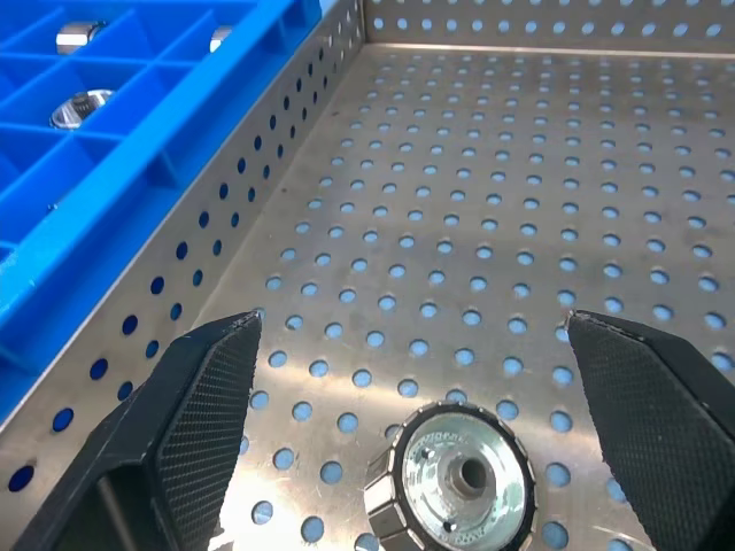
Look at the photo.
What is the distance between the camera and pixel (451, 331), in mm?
Approximately 220 mm.
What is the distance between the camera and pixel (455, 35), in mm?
Approximately 375 mm.
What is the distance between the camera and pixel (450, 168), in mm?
Approximately 291 mm.
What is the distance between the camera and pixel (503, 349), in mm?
Approximately 211 mm.
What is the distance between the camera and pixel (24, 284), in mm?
Approximately 144 mm.
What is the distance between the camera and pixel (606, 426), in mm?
Approximately 89 mm.
